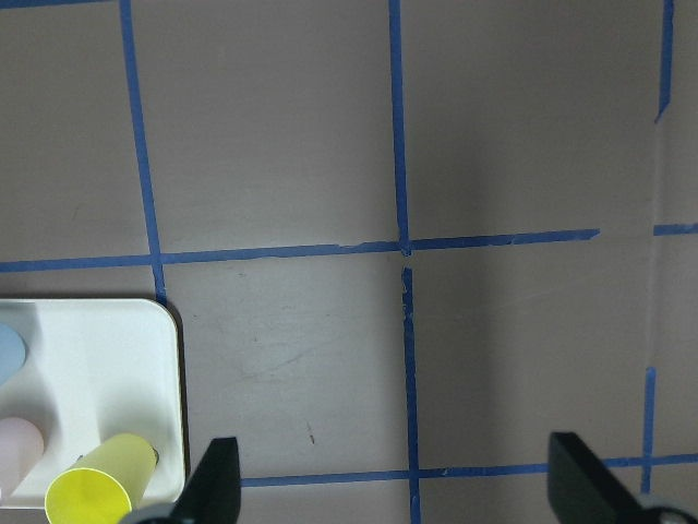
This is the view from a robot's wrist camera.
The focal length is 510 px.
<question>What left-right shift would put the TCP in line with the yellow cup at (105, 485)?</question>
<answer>Left 249 mm.</answer>
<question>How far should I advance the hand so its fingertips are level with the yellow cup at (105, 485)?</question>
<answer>297 mm.</answer>
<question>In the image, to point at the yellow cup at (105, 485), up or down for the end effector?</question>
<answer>Down.</answer>
